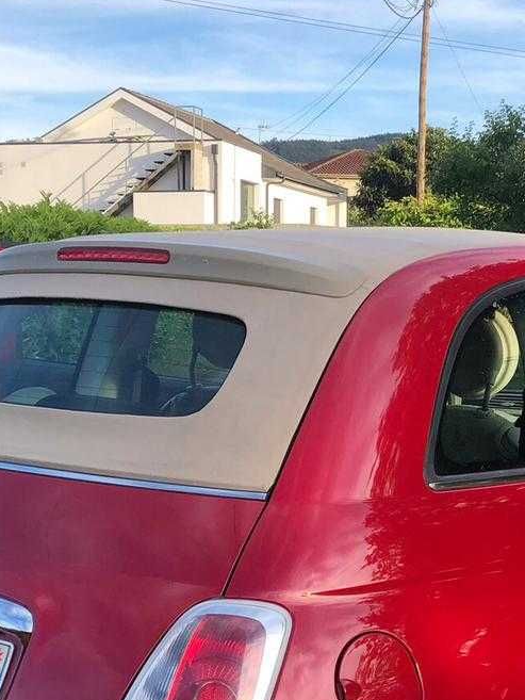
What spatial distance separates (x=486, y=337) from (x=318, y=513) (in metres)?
0.70

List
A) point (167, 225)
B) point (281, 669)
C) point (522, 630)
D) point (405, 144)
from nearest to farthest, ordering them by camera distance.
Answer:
point (281, 669) → point (522, 630) → point (167, 225) → point (405, 144)

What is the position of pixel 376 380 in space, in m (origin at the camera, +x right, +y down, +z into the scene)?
(0.21, 0.06, 2.49)

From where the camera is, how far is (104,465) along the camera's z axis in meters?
2.47

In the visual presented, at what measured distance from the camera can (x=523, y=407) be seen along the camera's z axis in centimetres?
285

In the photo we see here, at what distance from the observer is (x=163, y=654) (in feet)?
7.04

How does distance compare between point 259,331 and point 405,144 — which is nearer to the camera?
point 259,331

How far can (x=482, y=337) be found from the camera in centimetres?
279

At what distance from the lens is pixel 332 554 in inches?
88.9

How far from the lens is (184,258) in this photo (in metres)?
2.82

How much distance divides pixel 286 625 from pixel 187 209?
43.4m

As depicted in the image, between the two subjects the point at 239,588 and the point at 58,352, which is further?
the point at 58,352

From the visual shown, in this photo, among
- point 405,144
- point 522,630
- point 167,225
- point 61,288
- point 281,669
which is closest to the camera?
point 281,669

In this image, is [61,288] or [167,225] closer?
[61,288]

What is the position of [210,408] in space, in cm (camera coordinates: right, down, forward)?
(-10, 11, 248)

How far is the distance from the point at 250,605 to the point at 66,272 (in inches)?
44.3

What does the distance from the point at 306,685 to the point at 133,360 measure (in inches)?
35.6

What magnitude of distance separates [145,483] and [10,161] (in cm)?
4940

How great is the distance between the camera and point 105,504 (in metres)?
2.38

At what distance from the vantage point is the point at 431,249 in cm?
290

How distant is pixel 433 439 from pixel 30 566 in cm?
79

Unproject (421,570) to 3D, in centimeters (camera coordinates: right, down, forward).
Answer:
(28, 39, 237)

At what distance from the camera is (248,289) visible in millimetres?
2659
